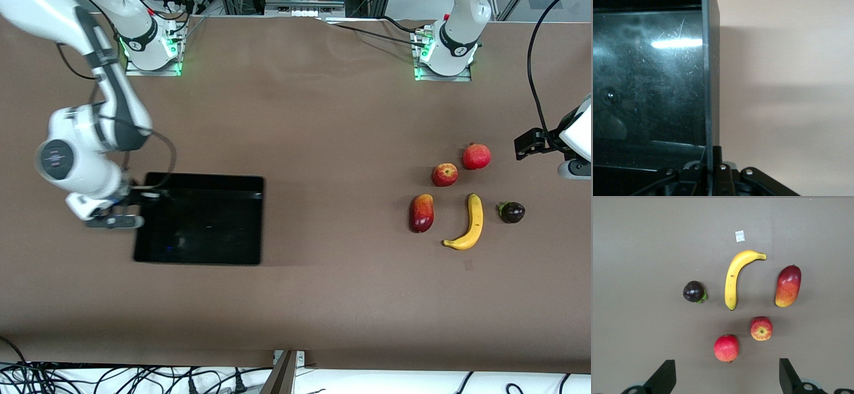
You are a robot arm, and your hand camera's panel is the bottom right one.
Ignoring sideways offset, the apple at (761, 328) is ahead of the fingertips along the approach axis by 328 mm.
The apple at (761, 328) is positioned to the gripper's right.
